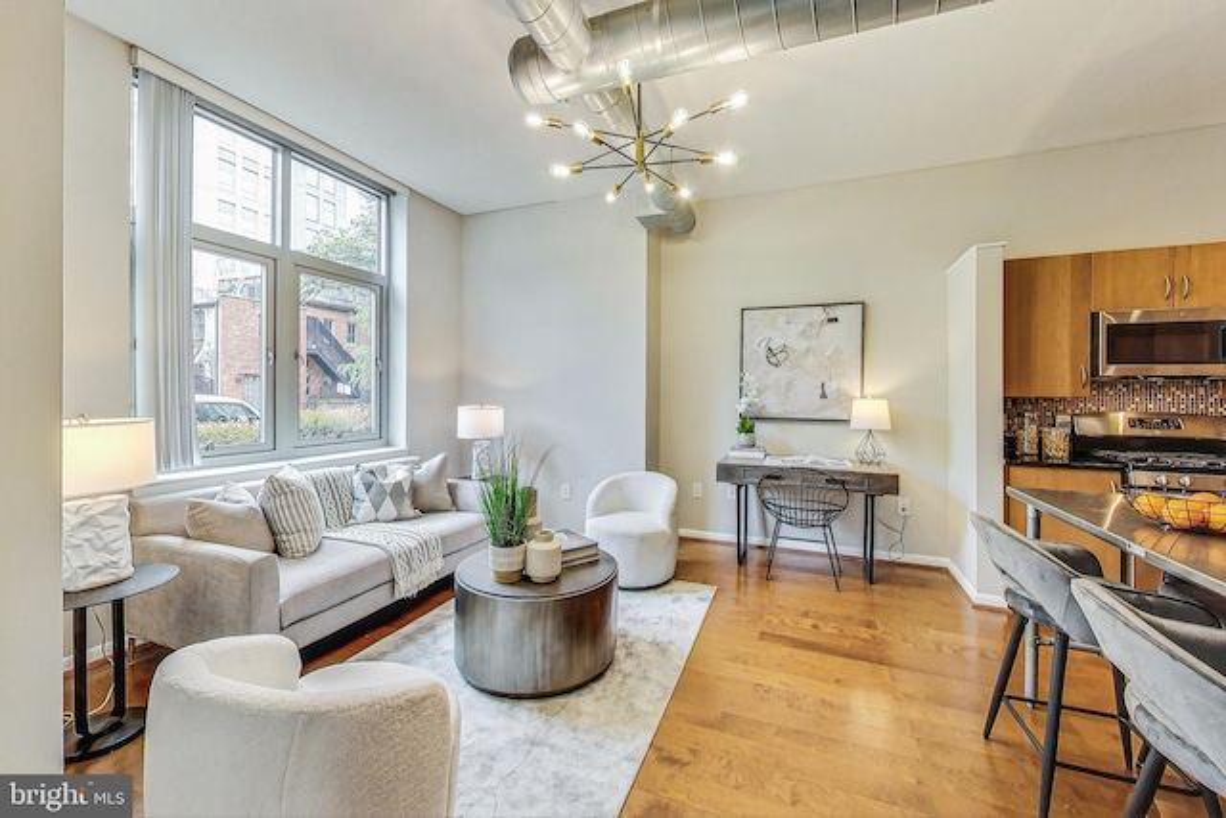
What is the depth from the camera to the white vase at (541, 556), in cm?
234.2
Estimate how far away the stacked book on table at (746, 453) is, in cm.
413.3
